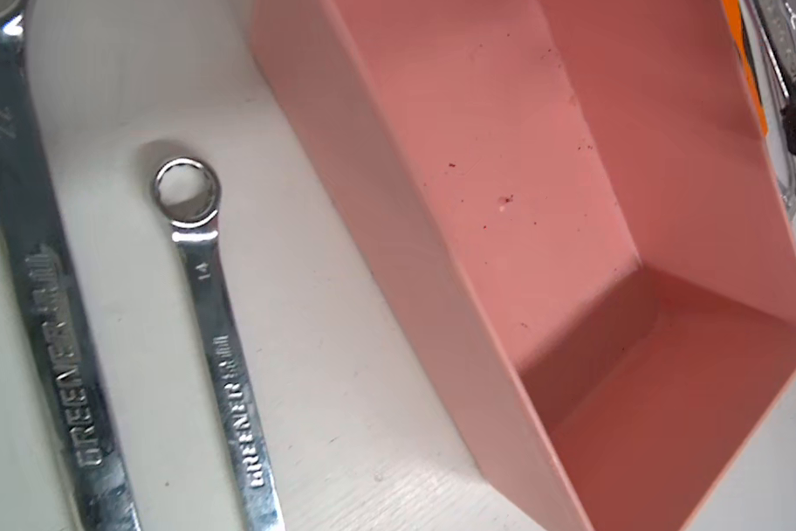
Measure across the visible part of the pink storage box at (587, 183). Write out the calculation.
True span ≈ 17.0 cm
Endpoints: (363, 253), (758, 131)
Span in the image = sqrt((758 - 363)^2 + (253 - 131)^2) = 413 px
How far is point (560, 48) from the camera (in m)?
0.288
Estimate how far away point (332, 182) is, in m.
0.214
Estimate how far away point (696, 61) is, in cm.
24.7
